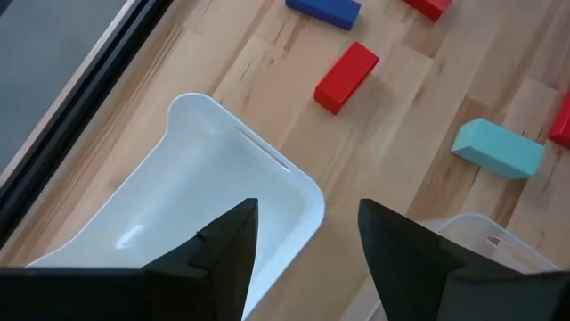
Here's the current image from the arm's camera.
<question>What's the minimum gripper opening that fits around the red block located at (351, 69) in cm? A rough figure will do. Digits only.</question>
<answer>3</answer>
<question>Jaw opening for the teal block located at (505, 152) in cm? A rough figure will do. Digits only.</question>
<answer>4</answer>
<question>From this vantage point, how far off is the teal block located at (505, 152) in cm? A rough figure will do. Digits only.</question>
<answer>25</answer>
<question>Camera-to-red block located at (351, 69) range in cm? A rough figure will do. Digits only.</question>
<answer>27</answer>
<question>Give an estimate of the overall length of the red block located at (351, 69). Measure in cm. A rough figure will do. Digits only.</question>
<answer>7</answer>
